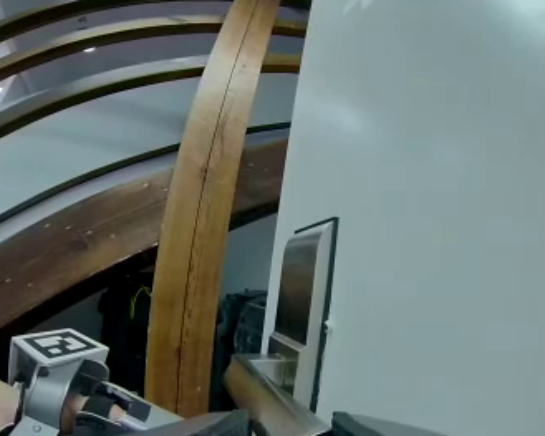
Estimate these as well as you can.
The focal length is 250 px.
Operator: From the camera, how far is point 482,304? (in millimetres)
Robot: 76 millimetres or so.
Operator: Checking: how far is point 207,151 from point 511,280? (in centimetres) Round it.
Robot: ~65 centimetres
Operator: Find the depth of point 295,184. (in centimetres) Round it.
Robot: Approximately 29 centimetres.
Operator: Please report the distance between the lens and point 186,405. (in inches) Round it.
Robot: That's 18 inches.
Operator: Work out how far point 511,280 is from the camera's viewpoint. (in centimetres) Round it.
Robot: Around 7 centimetres.
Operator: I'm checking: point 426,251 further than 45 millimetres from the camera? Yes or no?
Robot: yes
